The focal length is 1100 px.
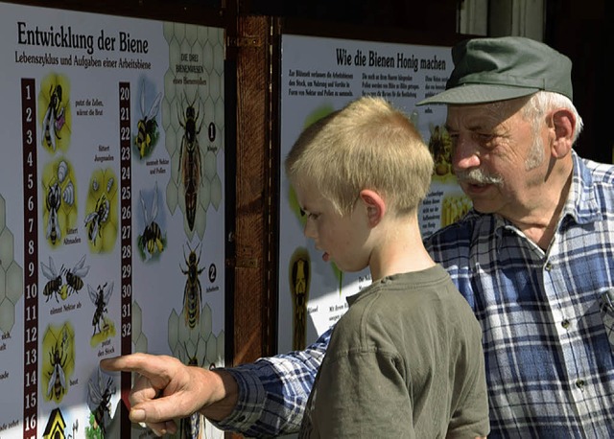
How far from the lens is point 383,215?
1.97 meters

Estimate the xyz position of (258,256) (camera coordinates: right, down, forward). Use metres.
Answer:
(-0.12, 0.09, 2.76)

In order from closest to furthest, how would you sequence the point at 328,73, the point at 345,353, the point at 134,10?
1. the point at 345,353
2. the point at 134,10
3. the point at 328,73

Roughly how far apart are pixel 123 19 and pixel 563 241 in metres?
1.11

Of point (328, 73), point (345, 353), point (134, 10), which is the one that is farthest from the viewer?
point (328, 73)

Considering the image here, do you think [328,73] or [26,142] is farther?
[328,73]

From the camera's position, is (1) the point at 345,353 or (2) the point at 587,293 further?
(2) the point at 587,293

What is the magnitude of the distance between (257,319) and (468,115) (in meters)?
0.74

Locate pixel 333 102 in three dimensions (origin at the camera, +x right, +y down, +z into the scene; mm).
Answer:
(70, -313, 2938)

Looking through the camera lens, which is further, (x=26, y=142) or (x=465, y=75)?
(x=465, y=75)

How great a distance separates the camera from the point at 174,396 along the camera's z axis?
222 centimetres

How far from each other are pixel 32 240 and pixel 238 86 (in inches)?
32.6

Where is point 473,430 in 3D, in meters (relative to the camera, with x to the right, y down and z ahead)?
(0.32, 0.40, 2.10)

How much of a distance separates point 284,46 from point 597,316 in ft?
3.25

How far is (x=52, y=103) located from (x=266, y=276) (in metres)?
0.86

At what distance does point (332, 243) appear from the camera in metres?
1.99

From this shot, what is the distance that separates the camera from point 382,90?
3145 mm

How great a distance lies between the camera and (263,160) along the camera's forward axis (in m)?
2.75

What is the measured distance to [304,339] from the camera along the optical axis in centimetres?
293

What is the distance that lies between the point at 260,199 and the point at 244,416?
606mm

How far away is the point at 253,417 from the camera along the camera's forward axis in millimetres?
2406

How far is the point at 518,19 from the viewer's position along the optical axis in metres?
4.55

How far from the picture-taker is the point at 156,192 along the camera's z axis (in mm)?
2465
